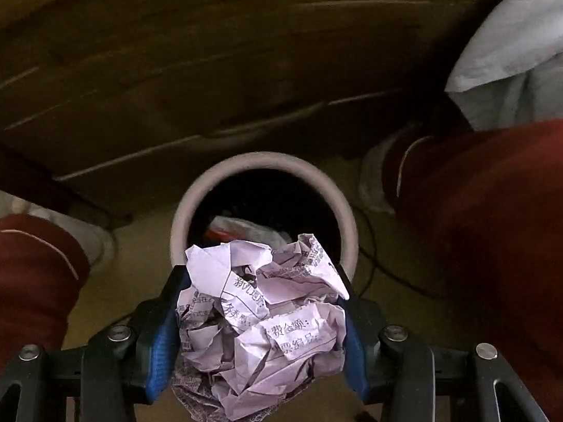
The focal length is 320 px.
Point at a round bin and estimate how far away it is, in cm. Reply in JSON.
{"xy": [278, 190], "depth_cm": 35.7}
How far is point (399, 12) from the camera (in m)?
0.15
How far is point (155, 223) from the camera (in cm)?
51.5
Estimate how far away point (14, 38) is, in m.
0.08
